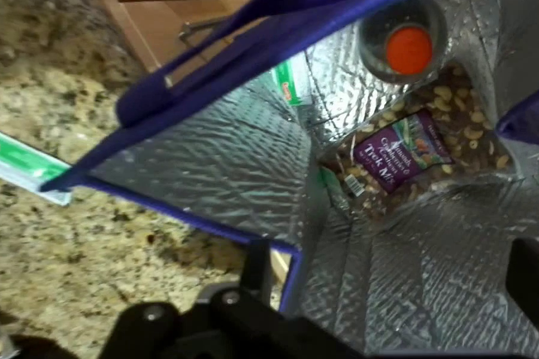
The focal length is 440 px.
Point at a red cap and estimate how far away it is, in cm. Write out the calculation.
Position in the image: (410, 51)
Edges: (385, 50), (432, 50)
Size in pixels = 432 - 385 = 47 px
Actual size ≈ 4.9 cm
Depth = focal length × actual size / size in pixels = 440 × 4.9 / 47 = 45.9 cm
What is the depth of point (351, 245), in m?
0.51
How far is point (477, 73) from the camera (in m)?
0.48
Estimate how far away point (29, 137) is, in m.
0.38
